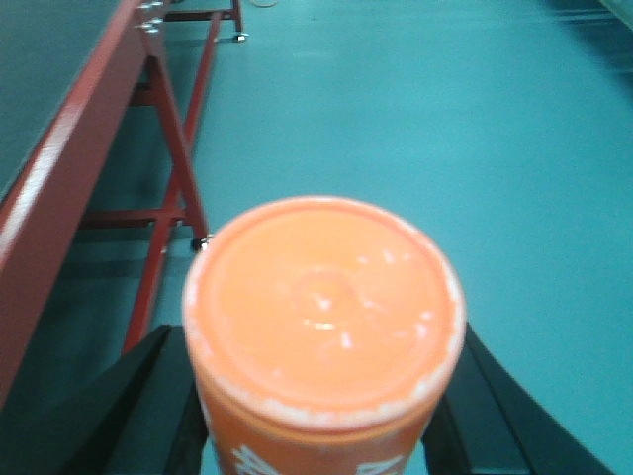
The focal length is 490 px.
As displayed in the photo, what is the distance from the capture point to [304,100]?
2152mm

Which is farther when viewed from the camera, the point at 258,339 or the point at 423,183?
the point at 423,183

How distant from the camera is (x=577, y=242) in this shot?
1514 millimetres

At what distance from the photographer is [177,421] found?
101mm

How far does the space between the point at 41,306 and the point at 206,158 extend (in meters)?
1.30

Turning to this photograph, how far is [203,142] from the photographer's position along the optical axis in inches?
76.76

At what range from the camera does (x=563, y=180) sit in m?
1.73

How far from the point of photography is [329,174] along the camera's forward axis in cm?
180.4

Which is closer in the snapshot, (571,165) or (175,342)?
(175,342)

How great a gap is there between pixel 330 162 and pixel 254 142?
0.33m

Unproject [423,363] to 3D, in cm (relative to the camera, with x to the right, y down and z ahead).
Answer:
(2.1, 2.6, 8.6)

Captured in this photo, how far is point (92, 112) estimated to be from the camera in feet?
2.54

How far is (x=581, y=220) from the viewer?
159.4 centimetres

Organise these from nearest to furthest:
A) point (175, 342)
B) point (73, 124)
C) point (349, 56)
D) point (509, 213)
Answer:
point (175, 342) < point (73, 124) < point (509, 213) < point (349, 56)

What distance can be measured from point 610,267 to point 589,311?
0.685 ft

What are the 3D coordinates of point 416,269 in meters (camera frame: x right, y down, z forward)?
(0.023, 0.011, 0.099)

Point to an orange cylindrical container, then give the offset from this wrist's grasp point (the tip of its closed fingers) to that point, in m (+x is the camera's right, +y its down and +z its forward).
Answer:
(324,308), offset (0.004, -0.012, -0.027)

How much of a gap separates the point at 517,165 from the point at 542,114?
0.39 metres
